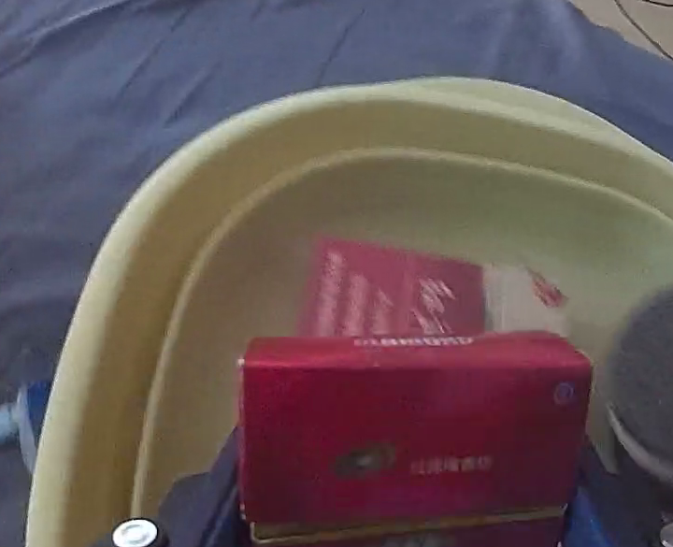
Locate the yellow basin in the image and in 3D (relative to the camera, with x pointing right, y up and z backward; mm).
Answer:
(93, 319), at (-73, -13, -160)

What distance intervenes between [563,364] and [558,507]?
2.7 centimetres

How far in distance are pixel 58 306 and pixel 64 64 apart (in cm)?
13.4

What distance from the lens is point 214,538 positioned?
0.264 feet

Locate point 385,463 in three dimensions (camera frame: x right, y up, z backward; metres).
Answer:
(0.007, -0.030, -0.087)

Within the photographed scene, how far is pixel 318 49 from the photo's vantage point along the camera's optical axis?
266 millimetres

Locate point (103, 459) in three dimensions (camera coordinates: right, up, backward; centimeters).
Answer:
(-6.8, -5.3, -15.0)

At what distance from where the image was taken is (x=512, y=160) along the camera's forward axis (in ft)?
0.679

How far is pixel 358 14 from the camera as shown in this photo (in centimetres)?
27.9

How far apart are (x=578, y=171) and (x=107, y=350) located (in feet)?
0.584

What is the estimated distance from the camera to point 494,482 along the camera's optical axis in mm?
88

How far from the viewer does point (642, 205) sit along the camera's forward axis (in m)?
0.202

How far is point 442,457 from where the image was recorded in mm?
87

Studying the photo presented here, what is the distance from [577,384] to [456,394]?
0.020 m

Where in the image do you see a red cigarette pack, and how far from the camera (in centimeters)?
[411,506], 8.8 centimeters

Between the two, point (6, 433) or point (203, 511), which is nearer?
point (203, 511)

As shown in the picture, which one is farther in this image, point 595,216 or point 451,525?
point 595,216

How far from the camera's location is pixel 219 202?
20.0 centimetres

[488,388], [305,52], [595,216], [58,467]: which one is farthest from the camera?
[305,52]
